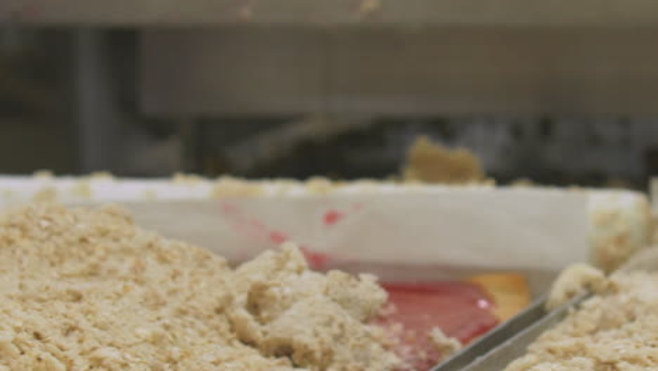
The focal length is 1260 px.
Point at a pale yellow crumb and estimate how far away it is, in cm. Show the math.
Pixel: (442, 165)
Endpoints: (408, 159), (484, 173)
Apparent span = √((484 − 408)² + (173 − 159)²) = 77 px
True span ≈ 3.8 cm
Distance from the camera = focal length × true span ÷ apparent span = 1260 × 3.8 ÷ 77 = 62.2 cm
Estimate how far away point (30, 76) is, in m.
0.73
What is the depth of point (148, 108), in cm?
70.5
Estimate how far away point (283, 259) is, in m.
0.40
